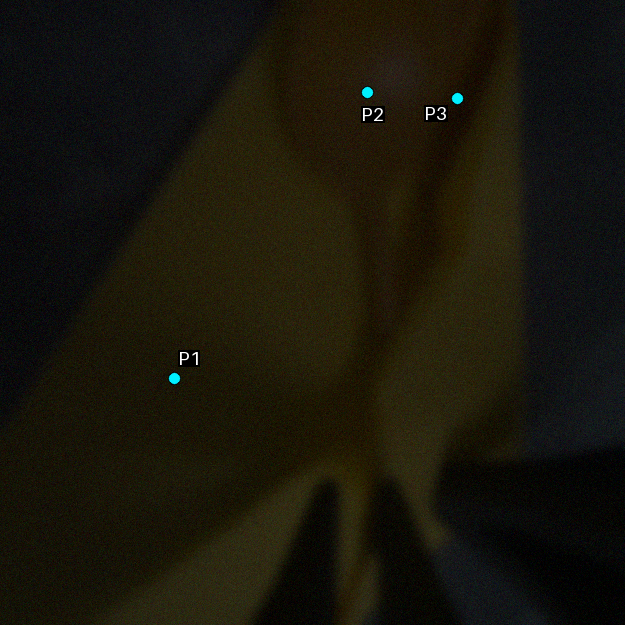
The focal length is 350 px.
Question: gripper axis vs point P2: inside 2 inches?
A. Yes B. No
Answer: B

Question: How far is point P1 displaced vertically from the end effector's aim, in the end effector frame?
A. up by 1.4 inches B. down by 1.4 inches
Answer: A

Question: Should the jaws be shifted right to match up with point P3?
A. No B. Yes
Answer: B

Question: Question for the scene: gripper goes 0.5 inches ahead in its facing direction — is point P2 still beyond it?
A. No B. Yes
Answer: B

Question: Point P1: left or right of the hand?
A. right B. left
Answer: B

